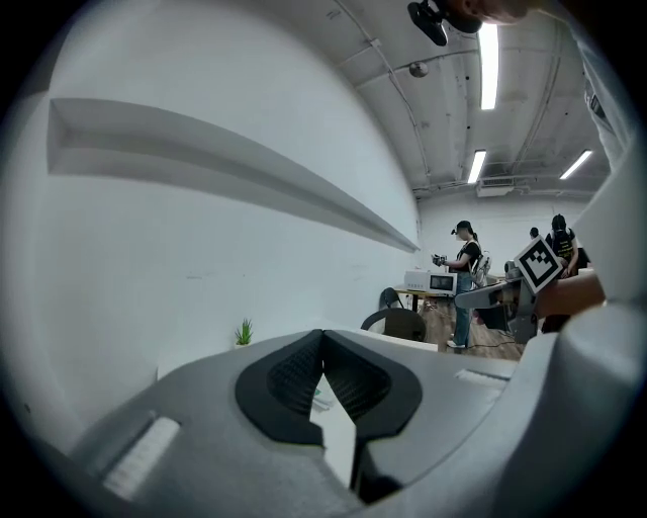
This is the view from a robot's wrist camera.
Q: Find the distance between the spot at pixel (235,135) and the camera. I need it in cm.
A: 36.2
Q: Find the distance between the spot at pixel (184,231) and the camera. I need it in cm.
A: 38.6
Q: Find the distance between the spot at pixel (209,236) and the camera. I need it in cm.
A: 45.0
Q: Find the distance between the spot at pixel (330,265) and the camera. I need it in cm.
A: 95.2
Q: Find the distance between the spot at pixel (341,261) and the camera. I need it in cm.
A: 105.5
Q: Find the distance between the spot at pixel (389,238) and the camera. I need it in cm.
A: 200.4
